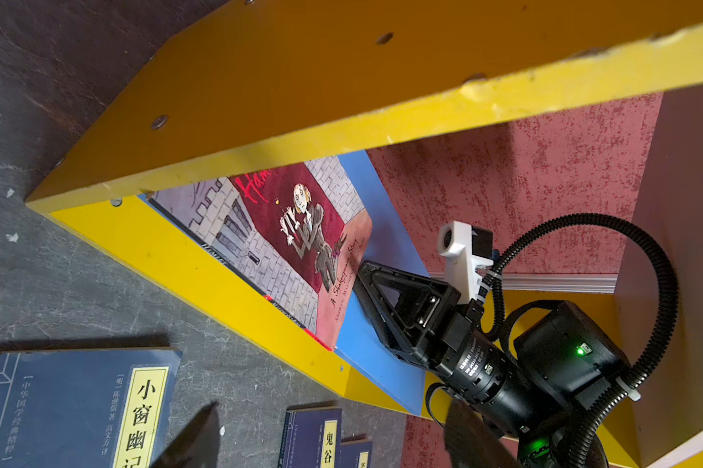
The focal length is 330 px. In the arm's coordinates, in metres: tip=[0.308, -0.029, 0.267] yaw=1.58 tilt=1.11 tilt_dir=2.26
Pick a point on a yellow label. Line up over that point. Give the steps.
Yellow label: at (147, 381)
Where the gripper would land: (9, 340)
Gap right in the picture ≈ 0.092 m
Gap up in the picture ≈ -0.044 m
Picture right, in the arm's axes = (cos(yaw), sin(yaw)) = (cos(1.58), sin(1.58)) = (-0.009, 1.000)
Picture up, in the arm's axes = (-sin(yaw), cos(yaw)) = (-1.000, -0.009)
Move = gap right · picture right + gap up · picture up = 0.092 · (-0.009, 1.000) + (-0.044) · (-1.000, -0.009) = (0.043, 0.092) m
New position = tip + move = (0.308, -0.029) + (0.043, 0.092) = (0.351, 0.063) m
Length of the move = √(0.043² + 0.092²) = 0.102 m
Already lined up (within 0.02 m)? 0.102 ≥ 0.02, so no
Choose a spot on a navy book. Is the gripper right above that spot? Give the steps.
Navy book: at (71, 430)
Where the gripper would land: (9, 340)
Gap right in the picture ≈ 0.038 m
Gap up in the picture ≈ -0.065 m
Picture right, in the arm's axes = (cos(yaw), sin(yaw)) = (cos(1.58), sin(1.58)) = (-0.009, 1.000)
Picture up, in the arm's axes = (-sin(yaw), cos(yaw)) = (-1.000, -0.009)
Move = gap right · picture right + gap up · picture up = 0.038 · (-0.009, 1.000) + (-0.065) · (-1.000, -0.009) = (0.065, 0.039) m
New position = tip + move = (0.308, -0.029) + (0.065, 0.039) = (0.373, 0.010) m
Length of the move = √(0.065² + 0.039²) = 0.076 m
Lined up (within 0.02 m)? 0.076 ≥ 0.02, so no
